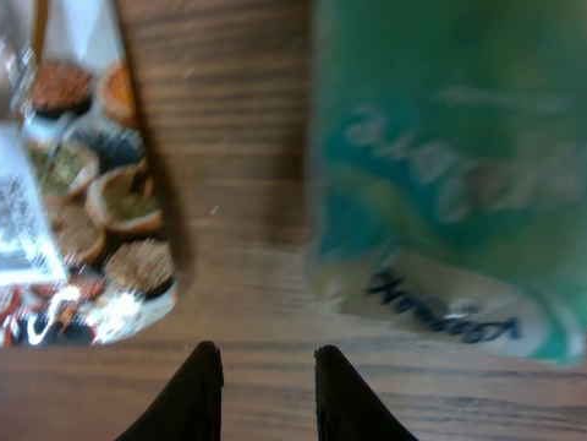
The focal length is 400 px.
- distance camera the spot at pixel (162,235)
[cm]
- ~11 cm
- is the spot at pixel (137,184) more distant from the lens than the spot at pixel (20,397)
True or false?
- false
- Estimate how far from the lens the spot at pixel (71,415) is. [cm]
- ~20 cm
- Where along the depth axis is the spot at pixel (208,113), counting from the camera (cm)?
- ~10 cm
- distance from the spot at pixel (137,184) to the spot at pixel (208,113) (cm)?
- ~3 cm
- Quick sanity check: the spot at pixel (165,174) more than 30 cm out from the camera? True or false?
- false
